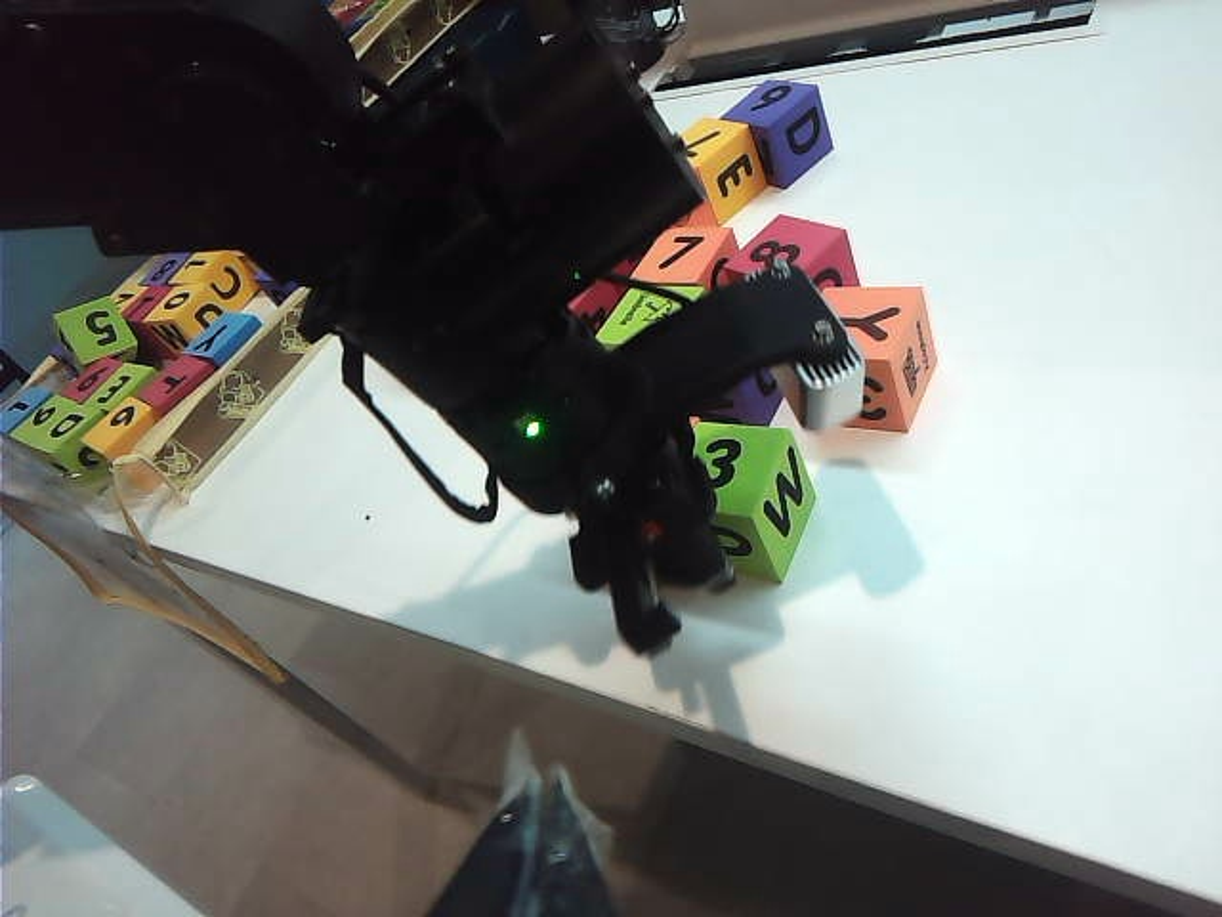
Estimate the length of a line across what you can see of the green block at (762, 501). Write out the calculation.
Actual size ~ 7.3 cm
Edge pixels: (743, 426), (782, 580)
Apparent size = sqrt((782 - 743)**2 + (580 - 426)**2) = 159 px
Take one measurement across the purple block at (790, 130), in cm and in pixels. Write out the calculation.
Actual size ~ 6.8 cm
Edge pixels: (758, 86), (814, 163)
Apparent size = sqrt((814 - 758)**2 + (163 - 86)**2) = 95 px
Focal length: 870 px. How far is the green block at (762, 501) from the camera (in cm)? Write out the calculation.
Depth = focal length * actual size / apparent size = 870 * 7.3 / 159 = 39.9 cm
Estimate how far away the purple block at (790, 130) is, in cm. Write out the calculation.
Depth = focal length * actual size / apparent size = 870 * 6.8 / 95 = 62.3 cm
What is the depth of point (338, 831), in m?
1.28
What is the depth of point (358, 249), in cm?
23.5
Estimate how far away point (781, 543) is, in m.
0.40
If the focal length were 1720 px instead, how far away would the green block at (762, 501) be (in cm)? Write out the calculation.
Depth = focal length * actual size / apparent size = 1720 * 7.3 / 159 = 79.0 cm
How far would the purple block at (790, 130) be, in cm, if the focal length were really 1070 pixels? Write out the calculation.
Depth = focal length * actual size / apparent size = 1070 * 6.8 / 95 = 76.6 cm
